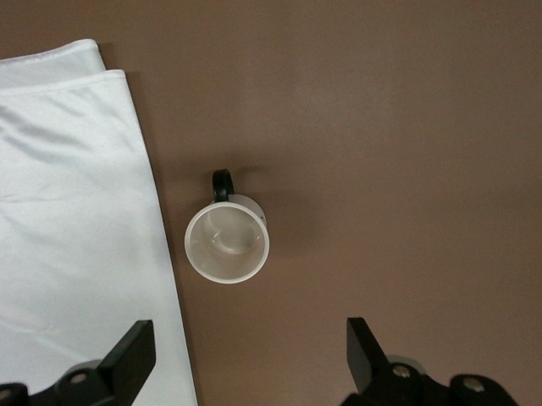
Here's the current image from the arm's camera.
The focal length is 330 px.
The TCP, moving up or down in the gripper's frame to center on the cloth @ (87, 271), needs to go 2.7 inches down.
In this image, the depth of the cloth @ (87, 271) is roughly 18.1 inches.
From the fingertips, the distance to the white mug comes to 11.6 inches.
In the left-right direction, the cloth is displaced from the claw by 9.8 inches left.
